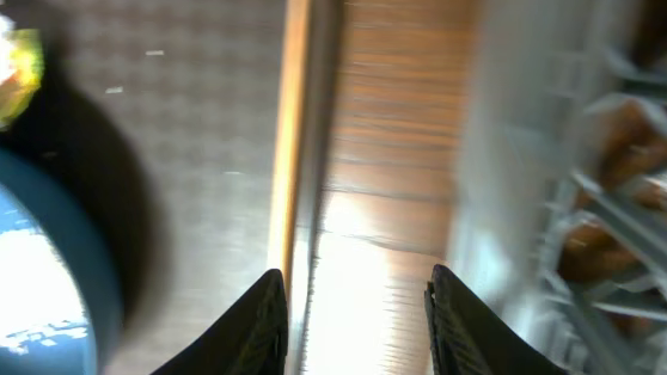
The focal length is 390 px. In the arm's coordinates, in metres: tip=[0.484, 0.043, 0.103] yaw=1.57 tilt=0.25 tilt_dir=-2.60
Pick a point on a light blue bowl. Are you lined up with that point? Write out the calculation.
Light blue bowl: at (47, 307)
Where the gripper would land: (379, 179)
Offset right in the picture ~ -0.212 m
Offset up in the picture ~ -0.092 m
Picture right, in the arm's axes = (cos(yaw), sin(yaw)) = (cos(1.57), sin(1.57)) = (0.001, 1.000)
Picture up, in the arm's axes = (-sin(yaw), cos(yaw)) = (-1.000, 0.001)
Move = offset right * picture right + offset up * picture up = -0.212 * (0.001, 1.000) + (-0.092) * (-1.000, 0.001) = (0.092, -0.212) m
New position = tip + move = (0.484, 0.043) + (0.092, -0.212) = (0.576, -0.169) m
Distance to move = sqrt(0.092**2 + (-0.212)**2) = 0.231 m
Lined up (within 0.02 m)? 0.231 >= 0.02, so no
